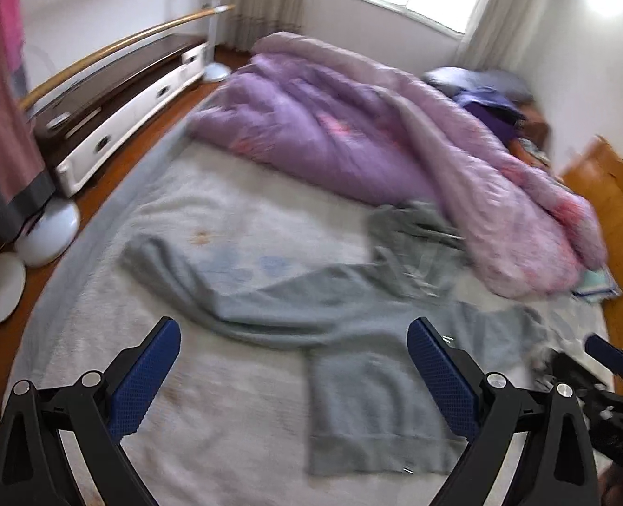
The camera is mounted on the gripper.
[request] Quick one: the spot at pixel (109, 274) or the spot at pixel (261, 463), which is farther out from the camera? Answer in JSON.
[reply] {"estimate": "spot at pixel (109, 274)"}
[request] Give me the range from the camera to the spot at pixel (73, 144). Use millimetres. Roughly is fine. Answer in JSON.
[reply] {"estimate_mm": 847}
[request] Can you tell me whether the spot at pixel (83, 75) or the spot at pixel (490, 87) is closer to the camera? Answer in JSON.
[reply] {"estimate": "spot at pixel (83, 75)"}
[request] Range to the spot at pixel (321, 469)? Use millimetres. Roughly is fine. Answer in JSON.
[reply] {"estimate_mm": 376}
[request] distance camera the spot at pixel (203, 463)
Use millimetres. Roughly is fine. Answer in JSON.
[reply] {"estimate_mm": 337}
